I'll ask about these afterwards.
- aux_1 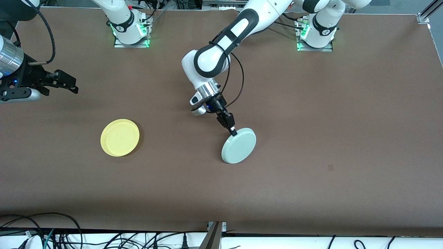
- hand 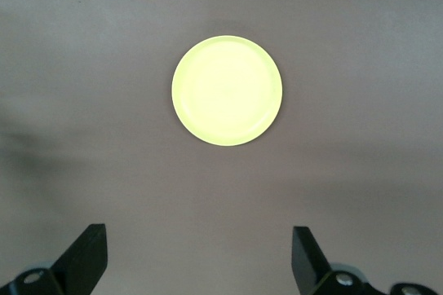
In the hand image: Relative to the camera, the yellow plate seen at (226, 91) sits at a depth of five hundred forty-three millimetres.
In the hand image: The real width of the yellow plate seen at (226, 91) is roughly one hundred eighty-seven millimetres.
